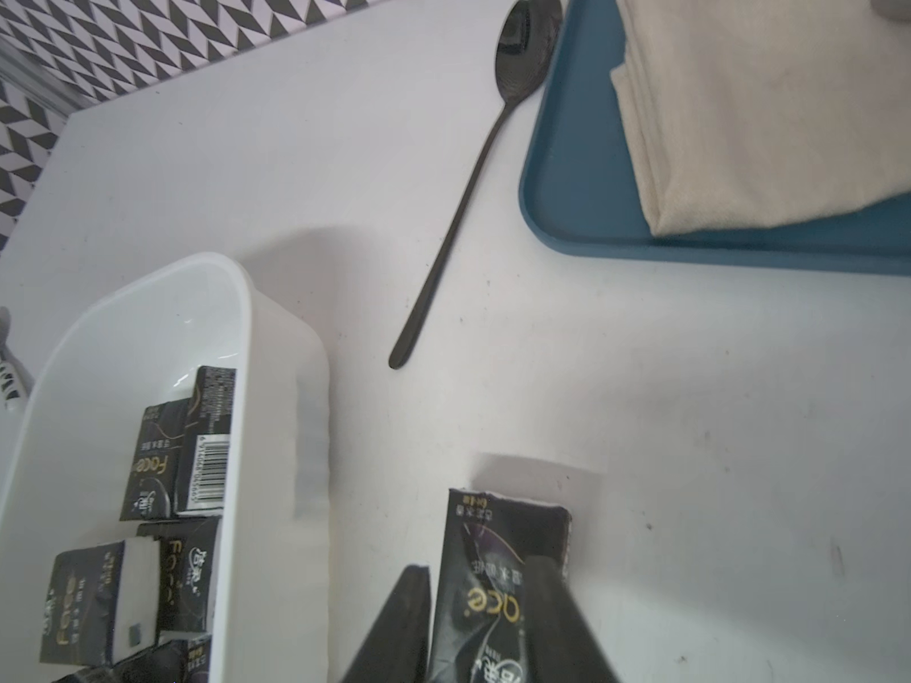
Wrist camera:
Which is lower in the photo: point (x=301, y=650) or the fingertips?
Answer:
Point (x=301, y=650)
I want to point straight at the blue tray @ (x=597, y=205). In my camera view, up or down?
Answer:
Up
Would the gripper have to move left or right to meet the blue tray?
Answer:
Right
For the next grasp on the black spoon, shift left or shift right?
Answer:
Right
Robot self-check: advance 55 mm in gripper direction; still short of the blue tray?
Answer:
Yes
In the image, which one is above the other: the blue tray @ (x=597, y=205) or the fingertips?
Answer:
The blue tray @ (x=597, y=205)
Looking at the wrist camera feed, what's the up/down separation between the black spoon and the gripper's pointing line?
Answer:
139 mm up
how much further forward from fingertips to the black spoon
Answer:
193 mm
